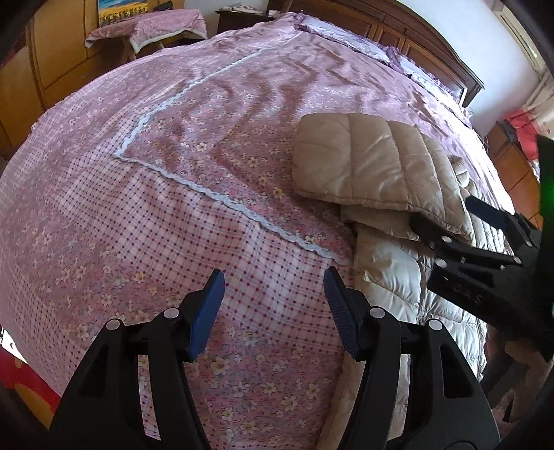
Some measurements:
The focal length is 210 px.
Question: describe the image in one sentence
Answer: A black robot gripper reaches in over a bed with a patterned mauve cover, where a beige striped garment or cloth lies partly folded.

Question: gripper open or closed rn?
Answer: The gripper is open.

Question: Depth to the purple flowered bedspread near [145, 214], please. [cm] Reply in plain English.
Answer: Its depth is about 14.8cm.

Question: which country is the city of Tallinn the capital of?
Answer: Tallinn is the capital of Estonia.

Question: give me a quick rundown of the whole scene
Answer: It's a bedroom with a large bed under a mauve patterned cover that has a pale blue trim line, and a wooden headboard at the far end. A beige striped cloth item is spread on the bed near a black gripper that comes in from the right and bottom. Wooden furniture stands along the back on the left.

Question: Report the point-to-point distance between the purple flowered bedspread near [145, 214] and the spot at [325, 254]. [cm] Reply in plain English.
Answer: It comes to 15.1cm.

